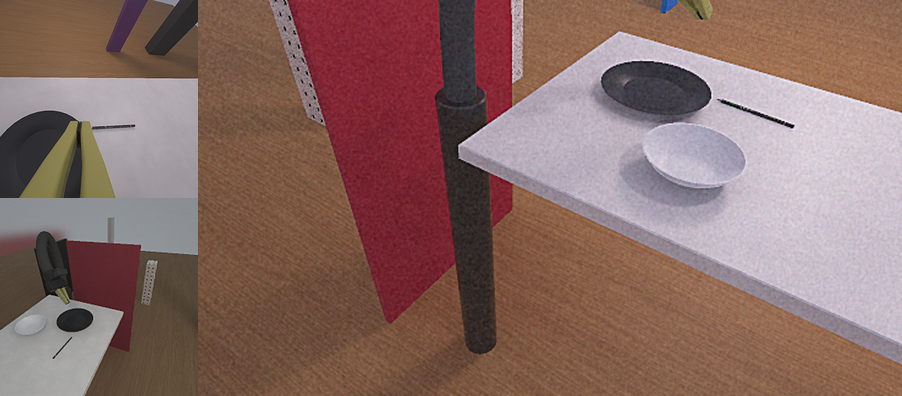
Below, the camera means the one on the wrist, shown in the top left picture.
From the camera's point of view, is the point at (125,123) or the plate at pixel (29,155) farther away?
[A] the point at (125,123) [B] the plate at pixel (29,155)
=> [A] the point at (125,123)
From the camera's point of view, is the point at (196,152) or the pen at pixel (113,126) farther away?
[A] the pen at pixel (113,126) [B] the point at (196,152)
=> [B] the point at (196,152)
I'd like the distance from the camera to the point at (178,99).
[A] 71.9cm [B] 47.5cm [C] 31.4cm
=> [B] 47.5cm
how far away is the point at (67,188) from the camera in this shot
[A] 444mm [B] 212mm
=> [B] 212mm
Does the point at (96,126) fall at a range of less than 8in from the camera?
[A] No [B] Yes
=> [A] No
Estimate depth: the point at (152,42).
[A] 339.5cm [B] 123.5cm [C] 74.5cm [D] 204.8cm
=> [D] 204.8cm
